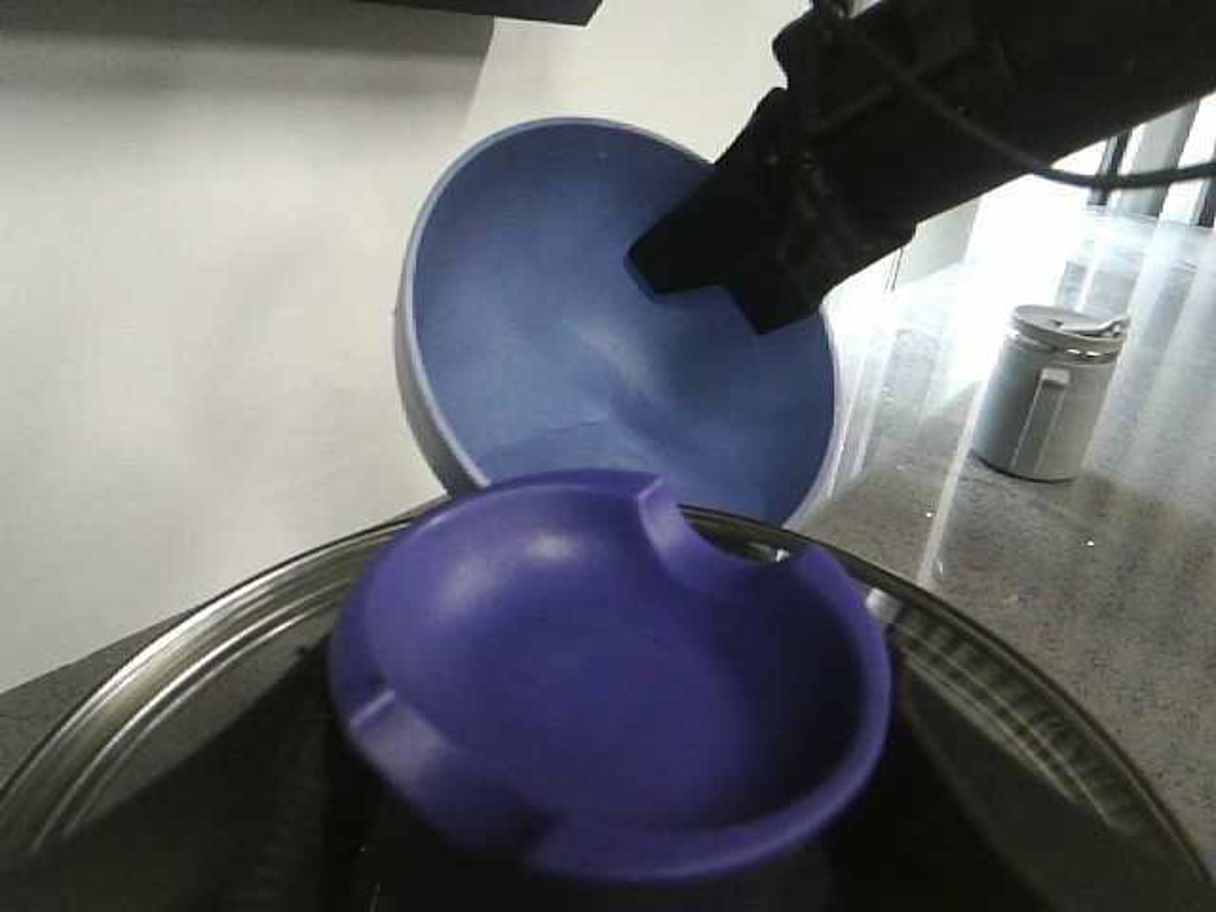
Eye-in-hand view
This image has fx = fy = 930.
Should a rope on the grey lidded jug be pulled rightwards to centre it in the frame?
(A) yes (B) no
B
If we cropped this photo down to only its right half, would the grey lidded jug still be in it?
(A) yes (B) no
A
